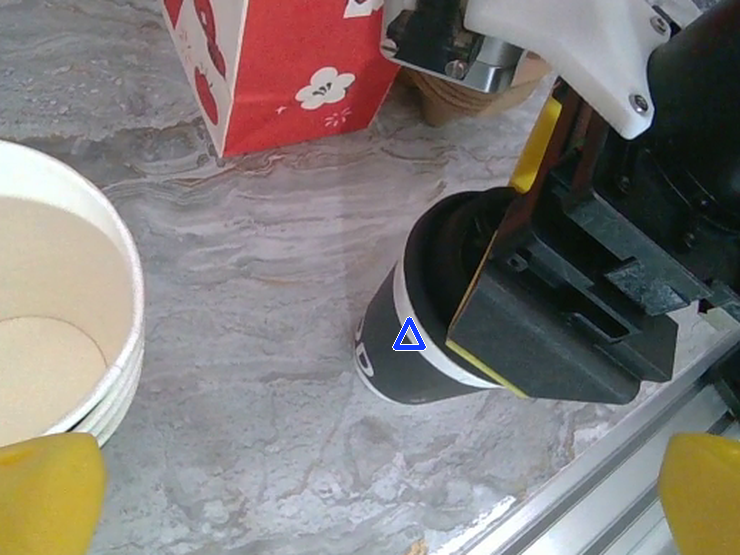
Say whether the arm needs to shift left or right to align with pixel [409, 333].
right
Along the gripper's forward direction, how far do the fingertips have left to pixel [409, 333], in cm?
roughly 12.8 centimetres
